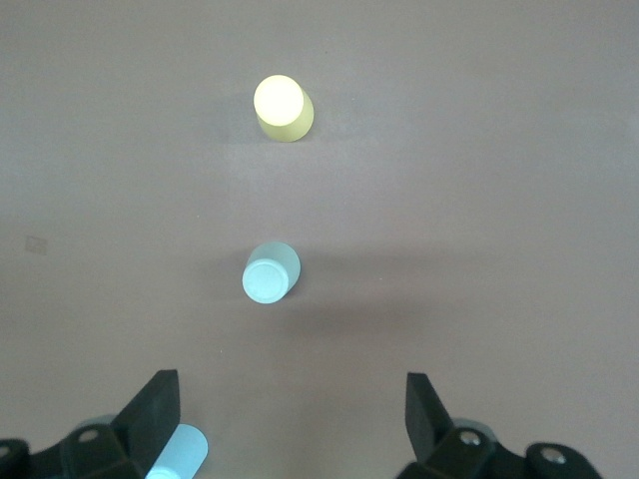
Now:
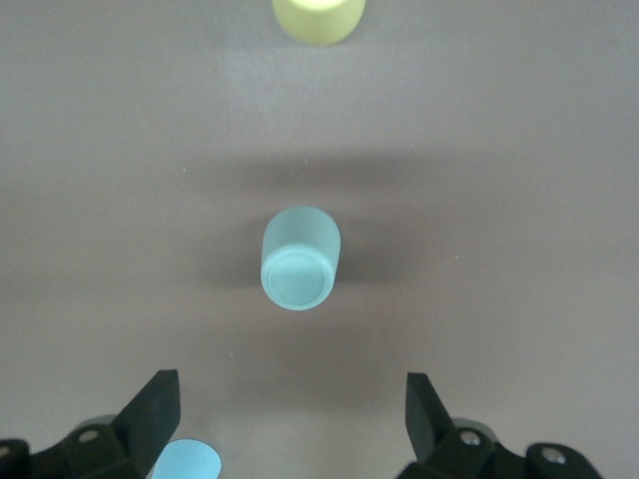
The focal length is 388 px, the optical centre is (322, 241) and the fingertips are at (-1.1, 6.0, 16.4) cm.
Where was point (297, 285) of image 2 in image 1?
[265, 284]
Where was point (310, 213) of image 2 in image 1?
[279, 244]
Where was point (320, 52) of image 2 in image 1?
[287, 145]
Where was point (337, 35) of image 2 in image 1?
[296, 136]
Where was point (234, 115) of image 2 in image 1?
[231, 182]
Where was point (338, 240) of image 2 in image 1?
[298, 264]
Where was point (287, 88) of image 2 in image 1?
[265, 166]
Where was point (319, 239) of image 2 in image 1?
[282, 258]
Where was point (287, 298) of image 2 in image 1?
[258, 293]
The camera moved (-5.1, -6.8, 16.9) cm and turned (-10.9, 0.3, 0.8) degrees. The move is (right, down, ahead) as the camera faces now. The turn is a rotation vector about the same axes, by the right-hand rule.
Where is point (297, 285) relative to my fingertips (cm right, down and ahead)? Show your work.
In image 1: (265, 284)
Lens distortion: small
With the camera's turn undone = (265, 284) rotated by (10.9, -0.3, -0.8) degrees = (263, 211)
Parallax in y = 211 - 285 = -74 px
Pixels from centre = 211 - 241 = -30 px
Depth = (focal length × move down - pixels from centre × move ahead) / parallax = (388 × (-6.8) - (-30) × 16.9) / (-74) = (-2638.4 - (-507)) / (-74) = -2131.4 / (-74) = 28.8 cm
Right of the camera = (x - centre x) × depth / focal length = (297 - 322) × 28.8 / 388 = -1.9 cm
Down from the camera = (y - centre y) × depth / focal length = (285 - 241) × 28.8 / 388 = 3.3 cm
Offset = (right, down, depth) - fingertips = (-1.9, 3.3, 28.8) - (-1.1, 6.0, 16.4) = (-0.8, -2.7, 12.4) cm
Between the fingers? no
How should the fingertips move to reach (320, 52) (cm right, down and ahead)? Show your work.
In image 1: (287, 145)
Lens distortion: small
With the camera's turn undone = (287, 145) rotated by (10.9, -0.3, -0.8) degrees = (280, 62)
Parallax in x = 280 - 320 = -40 px
Pixels from centre = 280 - 322 = -42 px
Depth = (focal length × move right - pixels from centre × move ahead) / parallax = (388 × (-5.1) - (-42) × 16.9) / (-40) = (-1978.8 - (-709.8)) / (-40) = -1269 / (-40) = 31.7 cm
Right of the camera = (x - centre x) × depth / focal length = (320 - 322) × 31.7 / 388 = -0.2 cm
Down from the camera = (y - centre y) × depth / focal length = (52 - 241) × 31.7 / 388 = -15.4 cm
Offset = (right, down, depth) - fingertips = (-0.2, -15.4, 31.7) - (-1.1, 6.0, 16.4) = (0.9, -21.4, 15.3) cm
Between the fingers? no
